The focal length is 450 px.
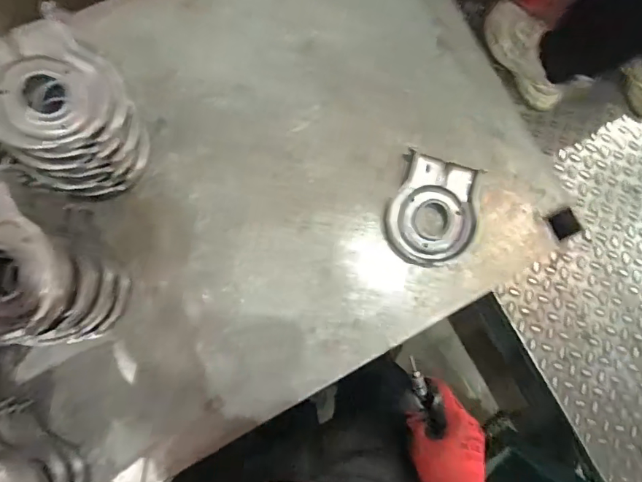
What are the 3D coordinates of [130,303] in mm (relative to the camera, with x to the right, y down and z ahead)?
(-199, 66, 495)

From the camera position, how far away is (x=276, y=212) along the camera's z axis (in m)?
0.516

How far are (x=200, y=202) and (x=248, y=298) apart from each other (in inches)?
4.72

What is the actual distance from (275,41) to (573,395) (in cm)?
92.4

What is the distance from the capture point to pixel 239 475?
492 millimetres

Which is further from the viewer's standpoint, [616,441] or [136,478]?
[616,441]

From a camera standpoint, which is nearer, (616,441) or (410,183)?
(410,183)

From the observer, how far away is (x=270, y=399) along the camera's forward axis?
1.621 feet

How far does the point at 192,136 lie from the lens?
1.725ft

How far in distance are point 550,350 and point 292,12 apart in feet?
2.777

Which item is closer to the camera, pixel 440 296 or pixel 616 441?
pixel 440 296

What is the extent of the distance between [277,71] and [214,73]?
0.072 m

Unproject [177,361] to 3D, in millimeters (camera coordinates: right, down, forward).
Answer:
(-151, 128, 496)

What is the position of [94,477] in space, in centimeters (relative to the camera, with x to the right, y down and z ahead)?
(-22.9, 24.1, 48.3)

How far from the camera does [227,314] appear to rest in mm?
506

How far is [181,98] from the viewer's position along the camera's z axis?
0.528 meters

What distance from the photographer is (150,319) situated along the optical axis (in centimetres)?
49.6

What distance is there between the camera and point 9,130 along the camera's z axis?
41.9 centimetres

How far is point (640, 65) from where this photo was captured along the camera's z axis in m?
0.879

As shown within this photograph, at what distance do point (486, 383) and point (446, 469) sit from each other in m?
0.950

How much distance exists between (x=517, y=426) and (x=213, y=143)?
112.6 centimetres
